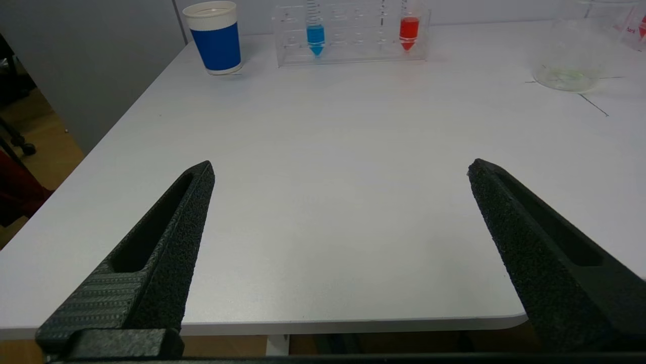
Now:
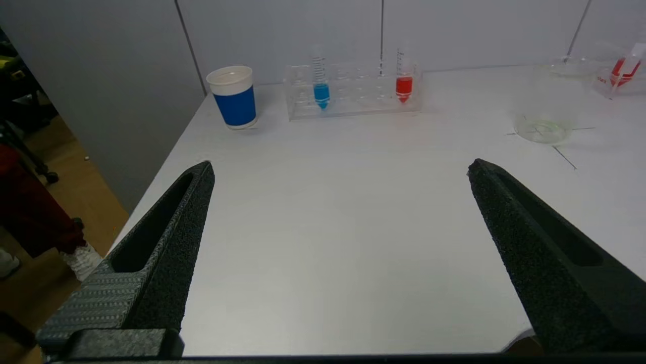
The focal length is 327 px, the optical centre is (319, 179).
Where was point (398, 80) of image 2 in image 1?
[403, 21]
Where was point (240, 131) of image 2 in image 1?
[222, 76]
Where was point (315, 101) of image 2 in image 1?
[307, 45]
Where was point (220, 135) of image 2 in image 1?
[199, 83]
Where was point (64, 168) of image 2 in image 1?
[42, 140]
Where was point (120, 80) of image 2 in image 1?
[91, 27]
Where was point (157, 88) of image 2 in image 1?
[133, 37]
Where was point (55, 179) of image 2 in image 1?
[32, 151]
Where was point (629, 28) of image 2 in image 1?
out of view
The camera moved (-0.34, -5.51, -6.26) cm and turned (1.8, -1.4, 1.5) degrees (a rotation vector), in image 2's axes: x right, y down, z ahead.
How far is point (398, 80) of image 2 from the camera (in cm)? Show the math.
Match in image 1: (403, 21)
Lens distortion: small
With the camera's turn undone = (403, 21) rotated by (-1.8, 1.4, -1.5) degrees = (406, 30)
Disparity in y = 30 − 80 = -50 px
Pixels from centre = 30 − 179 = -149 px
Depth = (focal length × move down − pixels from centre × move ahead) / disparity = (327 × (-5.51) − (-149) × (-6.26)) / (-50) = (-1801.77 − 932.74) / (-50) = -2734.51 / (-50) = 54.7 cm
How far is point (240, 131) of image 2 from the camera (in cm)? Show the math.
Match in image 1: (222, 76)
Lens distortion: small
With the camera's turn undone = (222, 76) rotated by (-1.8, 1.4, -1.5) degrees = (229, 90)
Disparity in y = 90 − 131 = -41 px
Pixels from centre = 90 − 179 = -89 px
Depth = (focal length × move down − pixels from centre × move ahead) / disparity = (327 × (-5.51) − (-89) × (-6.26)) / (-41) = (-1801.77 − 557.14) / (-41) = -2358.91 / (-41) = 57.5 cm
